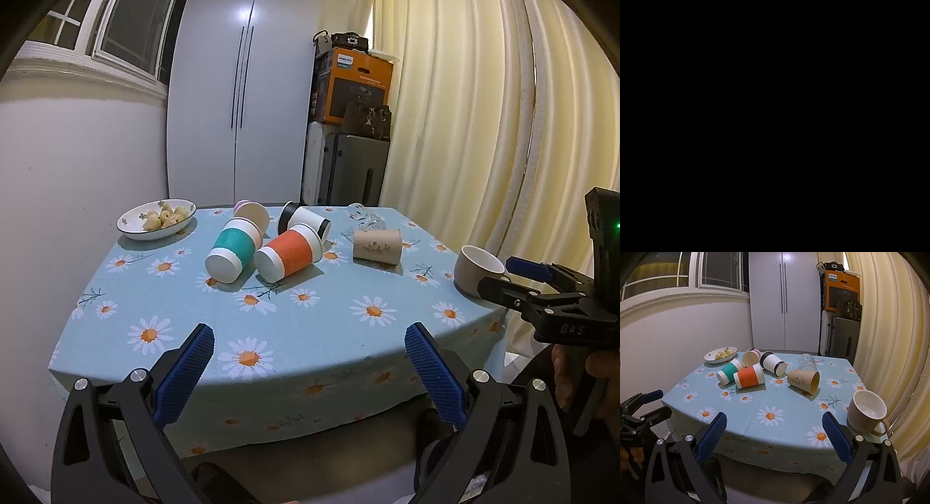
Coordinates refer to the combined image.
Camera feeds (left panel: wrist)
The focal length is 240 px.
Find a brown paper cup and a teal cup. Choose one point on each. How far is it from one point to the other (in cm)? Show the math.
Brown paper cup: at (378, 246), depth ~ 41.6 cm
Teal cup: at (233, 251), depth ~ 33.2 cm
Difference across the image ~ 23.1 cm
Depth difference = 41.6 - 33.2 = 8.4 cm
Distance = sqrt(difference across the image**2 + depth difference**2) = sqrt(23.1**2 + 8.4**2) = 24.6 cm
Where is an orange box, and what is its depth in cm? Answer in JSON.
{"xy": [356, 89], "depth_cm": 121.5}
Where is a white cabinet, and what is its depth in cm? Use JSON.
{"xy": [240, 97], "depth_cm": 129.5}
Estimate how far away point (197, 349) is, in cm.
8.6
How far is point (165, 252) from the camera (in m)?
0.401
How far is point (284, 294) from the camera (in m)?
0.344
